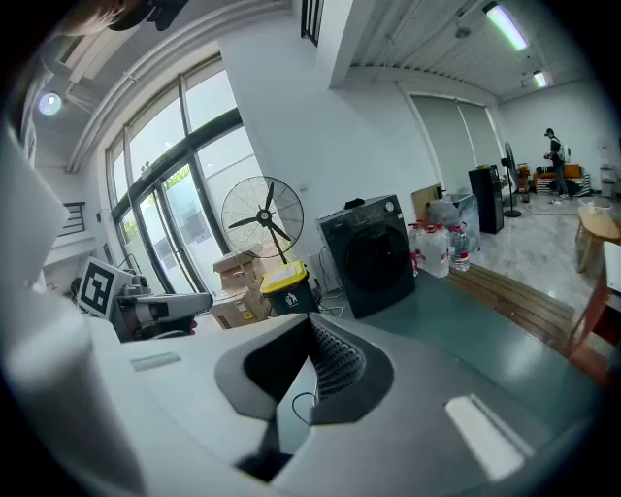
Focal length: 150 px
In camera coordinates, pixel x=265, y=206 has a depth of 134.7 cm.
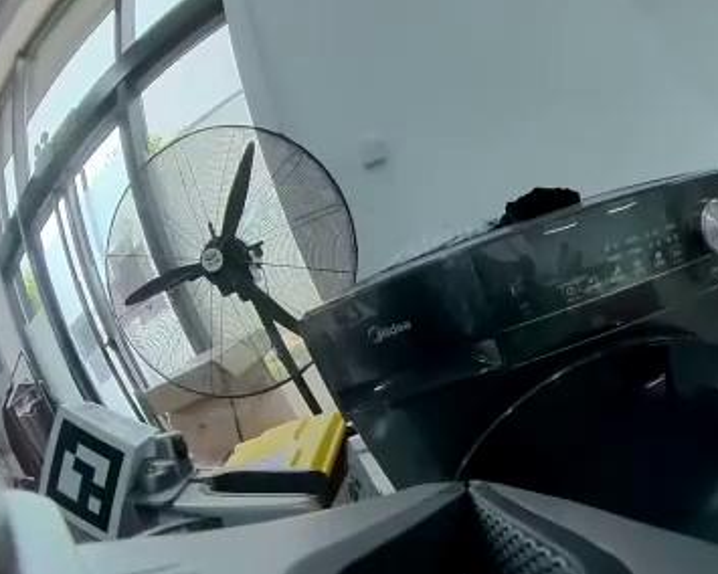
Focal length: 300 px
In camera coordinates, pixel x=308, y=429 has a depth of 81.1 cm.
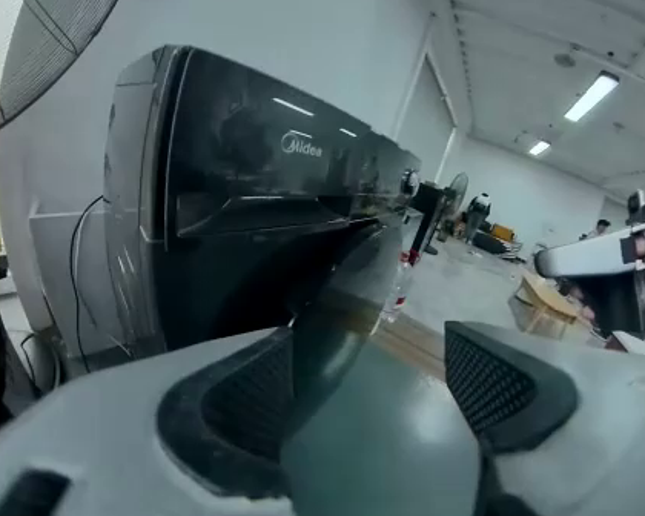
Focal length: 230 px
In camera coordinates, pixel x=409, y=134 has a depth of 254.3 cm.
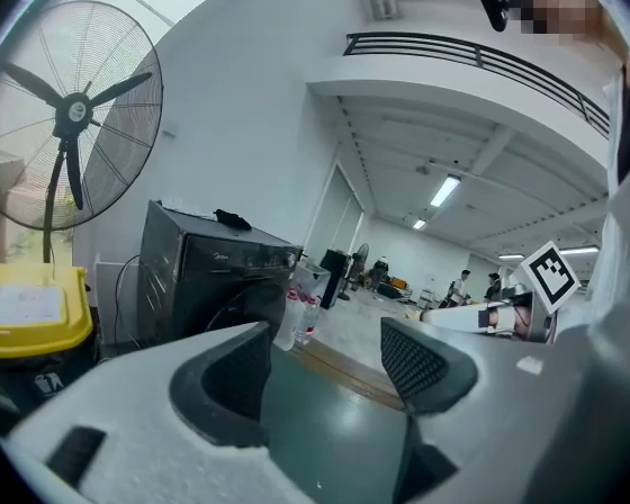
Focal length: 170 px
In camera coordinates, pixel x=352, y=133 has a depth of 232.3 cm.
